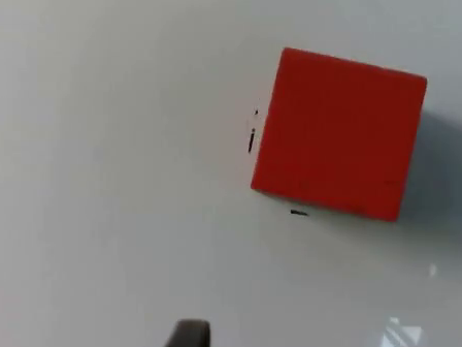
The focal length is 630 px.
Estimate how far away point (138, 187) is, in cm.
26.6
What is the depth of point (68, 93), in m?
0.271
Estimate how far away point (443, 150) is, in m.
0.255
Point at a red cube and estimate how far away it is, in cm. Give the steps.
Location: (341, 124)
Edges: (268, 118), (412, 150)
Size in pixels = sqrt((412 - 268)**2 + (150 - 118)**2) = 148 px
Real size ~ 4.7 cm
Depth = focal length * real size / size in pixels = 630 * 4.7 / 148 = 20.0 cm
